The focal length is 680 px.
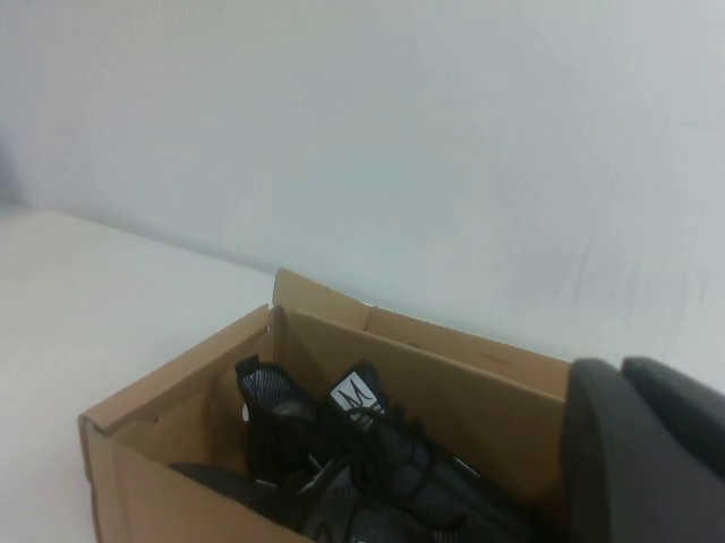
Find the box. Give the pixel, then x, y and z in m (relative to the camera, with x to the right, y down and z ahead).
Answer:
(170,398), at (-0.135, 0.089, 0.509)

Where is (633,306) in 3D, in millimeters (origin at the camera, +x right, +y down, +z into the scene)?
(302, 29, 738)

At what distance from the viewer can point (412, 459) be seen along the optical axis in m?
0.492

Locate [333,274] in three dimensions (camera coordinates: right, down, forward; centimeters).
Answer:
(-2.6, -0.7, 92.5)

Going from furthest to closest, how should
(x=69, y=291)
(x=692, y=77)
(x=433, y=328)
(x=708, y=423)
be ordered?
1. (x=69, y=291)
2. (x=433, y=328)
3. (x=692, y=77)
4. (x=708, y=423)

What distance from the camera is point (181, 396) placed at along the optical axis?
52.0cm

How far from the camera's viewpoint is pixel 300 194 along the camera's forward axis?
2.922 ft

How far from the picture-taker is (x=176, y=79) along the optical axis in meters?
0.904

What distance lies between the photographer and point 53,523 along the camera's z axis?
53.5cm

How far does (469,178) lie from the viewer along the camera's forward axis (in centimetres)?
76.4

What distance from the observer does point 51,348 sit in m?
0.771

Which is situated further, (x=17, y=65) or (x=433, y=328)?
(x=17, y=65)

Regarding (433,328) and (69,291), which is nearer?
(433,328)

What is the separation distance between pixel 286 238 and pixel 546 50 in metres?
0.424

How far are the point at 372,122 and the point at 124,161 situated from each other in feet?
1.412

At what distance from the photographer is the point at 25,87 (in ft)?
3.447

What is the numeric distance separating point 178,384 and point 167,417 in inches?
1.05

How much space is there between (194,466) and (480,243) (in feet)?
1.404
